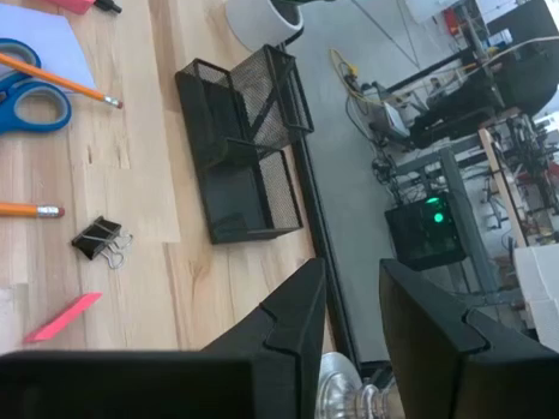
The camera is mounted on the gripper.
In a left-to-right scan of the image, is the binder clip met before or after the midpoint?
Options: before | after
before
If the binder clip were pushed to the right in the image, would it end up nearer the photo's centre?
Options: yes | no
yes
